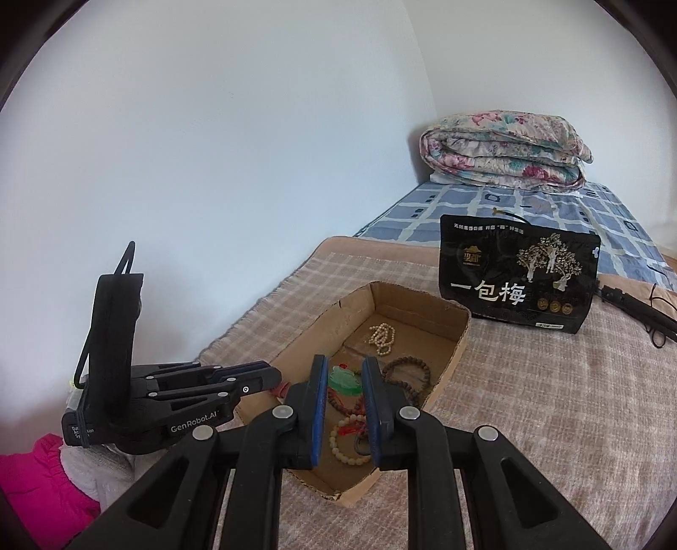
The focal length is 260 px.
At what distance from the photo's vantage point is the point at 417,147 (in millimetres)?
1000

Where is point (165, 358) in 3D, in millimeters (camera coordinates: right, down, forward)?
(-317, 116, 385)

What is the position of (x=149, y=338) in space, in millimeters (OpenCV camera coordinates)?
(-330, 77, 357)

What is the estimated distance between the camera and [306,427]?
76 millimetres

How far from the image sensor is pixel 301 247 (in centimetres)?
60.9

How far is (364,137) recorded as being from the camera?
708 millimetres

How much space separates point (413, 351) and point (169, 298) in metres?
0.401

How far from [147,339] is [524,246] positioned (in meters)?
0.593

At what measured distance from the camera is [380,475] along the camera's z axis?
20.8cm

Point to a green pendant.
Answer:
(345, 380)

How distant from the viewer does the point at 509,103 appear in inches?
34.21

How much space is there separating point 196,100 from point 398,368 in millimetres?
547

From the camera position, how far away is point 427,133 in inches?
33.80

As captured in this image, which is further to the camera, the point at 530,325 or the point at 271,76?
the point at 271,76

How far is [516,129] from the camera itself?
0.647m

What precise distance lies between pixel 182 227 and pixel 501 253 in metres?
0.492

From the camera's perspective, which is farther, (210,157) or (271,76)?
(271,76)

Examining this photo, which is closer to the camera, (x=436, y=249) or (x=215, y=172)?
(x=215, y=172)

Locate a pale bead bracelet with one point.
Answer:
(344, 442)
